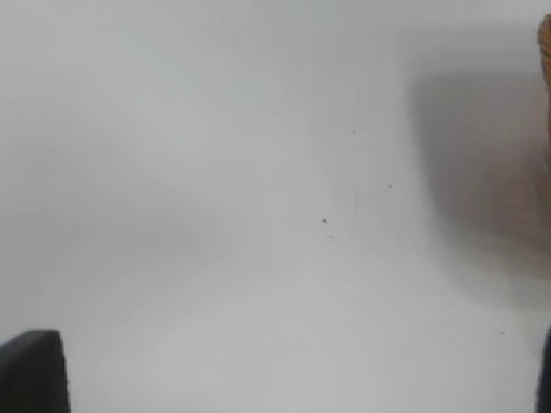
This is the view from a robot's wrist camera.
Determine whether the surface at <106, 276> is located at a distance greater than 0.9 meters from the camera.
No

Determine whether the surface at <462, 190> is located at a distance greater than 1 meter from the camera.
No

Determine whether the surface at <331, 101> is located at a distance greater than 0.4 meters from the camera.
Yes

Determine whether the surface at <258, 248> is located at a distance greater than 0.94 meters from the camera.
No

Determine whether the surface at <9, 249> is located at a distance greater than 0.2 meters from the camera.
Yes

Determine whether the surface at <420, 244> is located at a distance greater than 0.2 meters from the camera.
Yes

